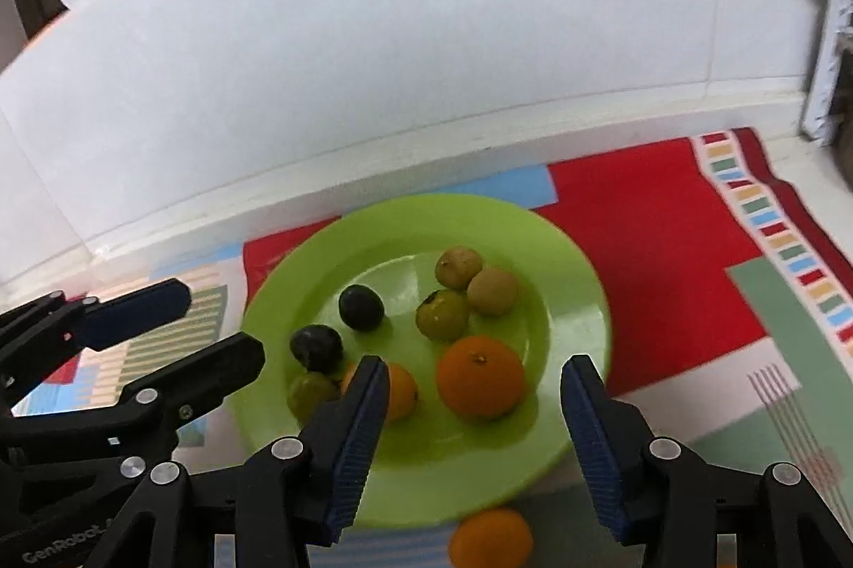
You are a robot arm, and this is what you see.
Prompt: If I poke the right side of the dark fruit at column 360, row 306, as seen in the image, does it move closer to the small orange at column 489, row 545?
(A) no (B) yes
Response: A

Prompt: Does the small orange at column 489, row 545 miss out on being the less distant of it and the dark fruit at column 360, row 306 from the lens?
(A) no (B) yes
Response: A

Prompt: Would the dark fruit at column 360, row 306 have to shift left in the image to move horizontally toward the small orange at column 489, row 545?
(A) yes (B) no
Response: B

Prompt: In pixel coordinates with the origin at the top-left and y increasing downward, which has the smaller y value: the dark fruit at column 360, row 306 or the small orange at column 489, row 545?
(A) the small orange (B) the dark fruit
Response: B

